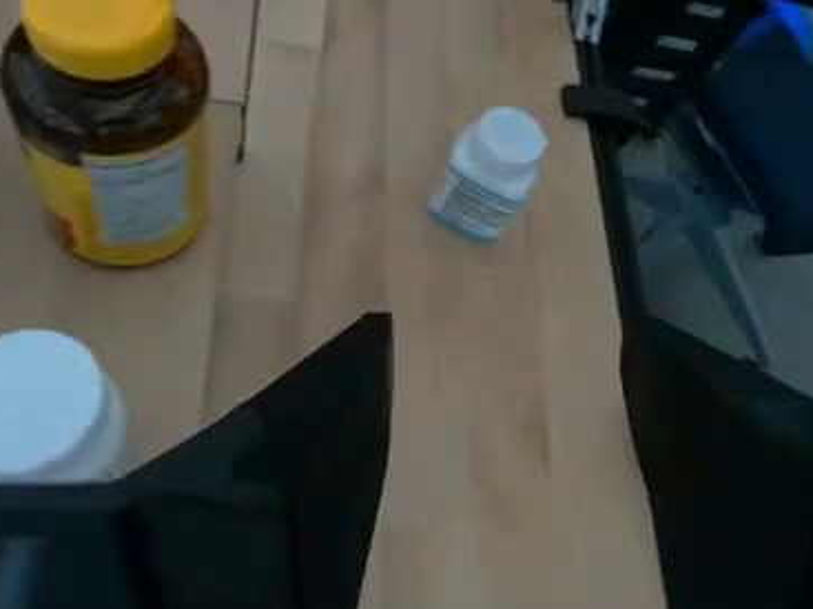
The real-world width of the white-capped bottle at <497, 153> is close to 48 millimeters.
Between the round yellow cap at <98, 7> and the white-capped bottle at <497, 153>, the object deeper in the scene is the white-capped bottle.
